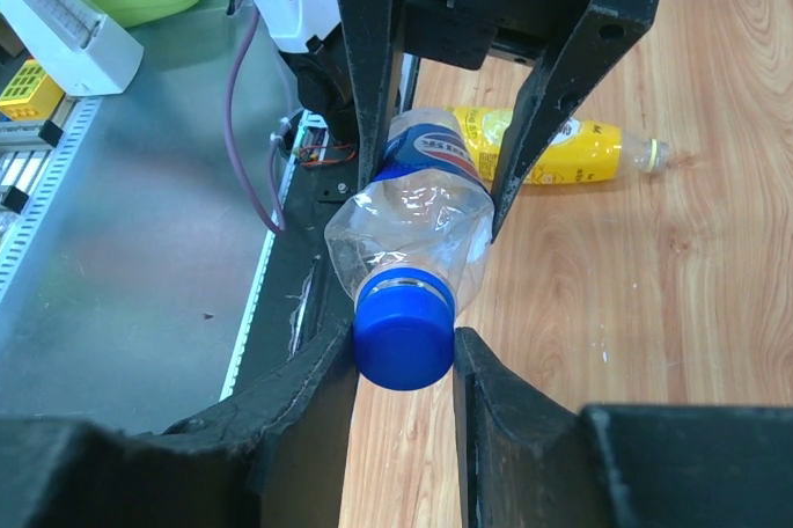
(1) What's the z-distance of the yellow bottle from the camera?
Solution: Close to 17.6 inches.
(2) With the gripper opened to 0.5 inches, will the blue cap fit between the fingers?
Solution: Nope
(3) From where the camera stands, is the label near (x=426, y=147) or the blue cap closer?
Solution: The blue cap is closest.
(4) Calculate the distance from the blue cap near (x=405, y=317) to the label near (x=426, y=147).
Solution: ~4.7 inches
